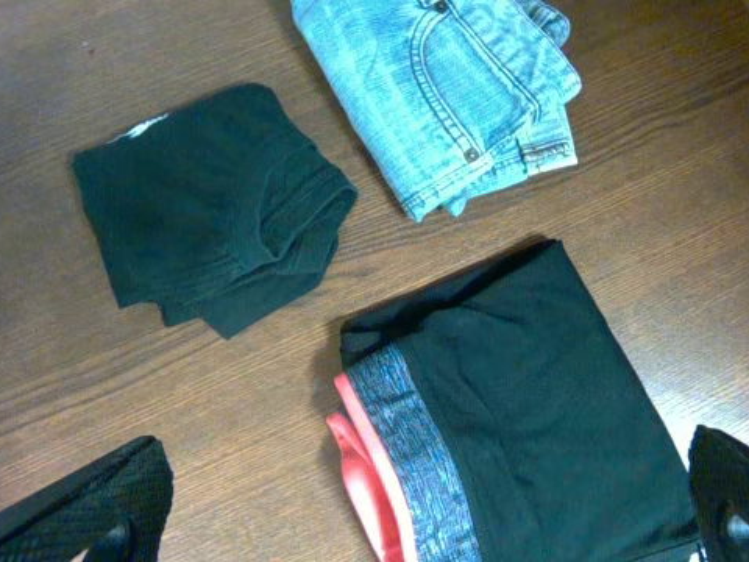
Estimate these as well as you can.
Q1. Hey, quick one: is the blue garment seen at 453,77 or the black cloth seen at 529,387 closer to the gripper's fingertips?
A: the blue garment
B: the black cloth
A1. B

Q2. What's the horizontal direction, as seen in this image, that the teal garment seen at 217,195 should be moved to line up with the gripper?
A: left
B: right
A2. B

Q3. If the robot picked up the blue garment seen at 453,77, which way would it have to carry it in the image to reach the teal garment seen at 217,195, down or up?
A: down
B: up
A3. A

